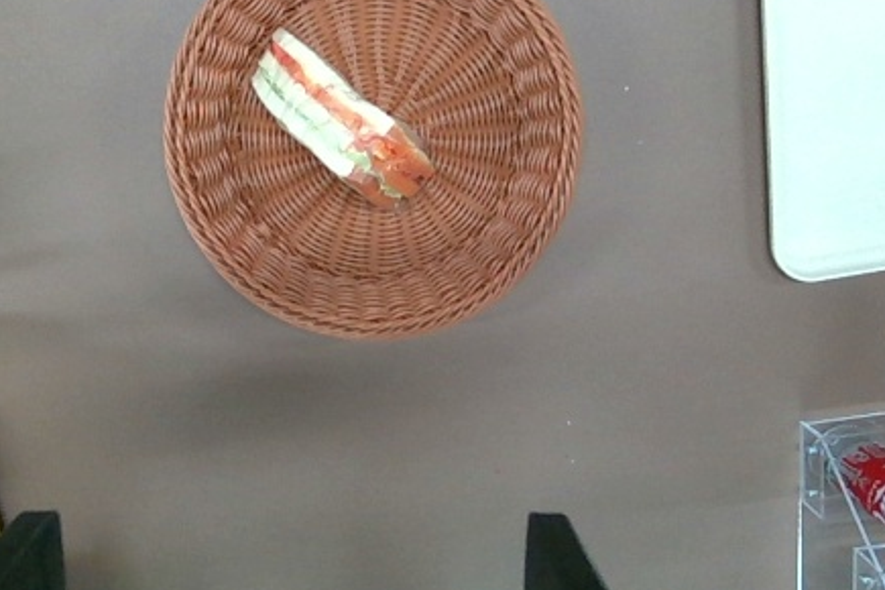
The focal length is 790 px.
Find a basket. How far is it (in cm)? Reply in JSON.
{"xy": [428, 23], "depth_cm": 57.8}
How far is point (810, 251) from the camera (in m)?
0.628
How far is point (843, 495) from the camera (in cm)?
66.8
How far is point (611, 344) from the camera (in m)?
0.648
